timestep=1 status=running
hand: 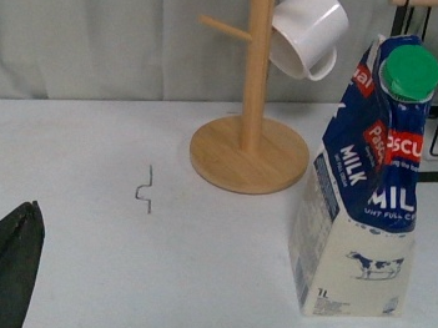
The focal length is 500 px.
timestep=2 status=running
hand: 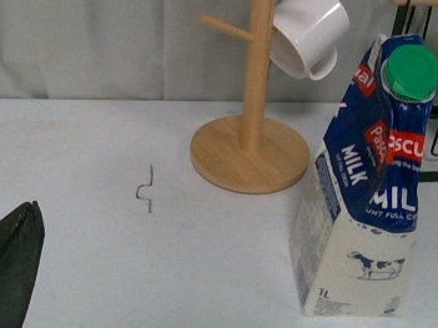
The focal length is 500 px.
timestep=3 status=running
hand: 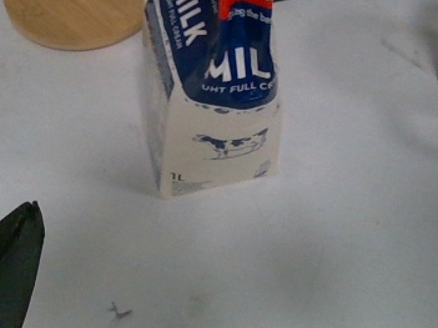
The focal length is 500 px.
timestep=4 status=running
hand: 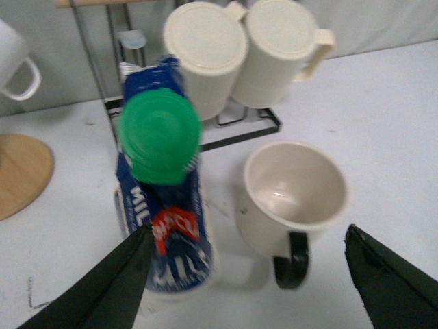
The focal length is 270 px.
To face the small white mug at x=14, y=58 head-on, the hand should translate 19.4 centimeters to the left and 3.3 centimeters up.
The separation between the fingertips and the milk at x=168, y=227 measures 3.9 centimeters.
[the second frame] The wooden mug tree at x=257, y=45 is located 36.3 centimeters from the end effector's fingertips.
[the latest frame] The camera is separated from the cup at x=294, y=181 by 30.0 centimeters.
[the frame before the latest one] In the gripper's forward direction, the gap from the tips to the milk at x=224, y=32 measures 9.8 centimeters.
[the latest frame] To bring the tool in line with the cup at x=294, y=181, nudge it right.
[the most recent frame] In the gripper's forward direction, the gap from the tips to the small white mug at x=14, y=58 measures 18.5 centimeters.
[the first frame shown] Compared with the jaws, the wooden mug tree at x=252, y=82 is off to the right.
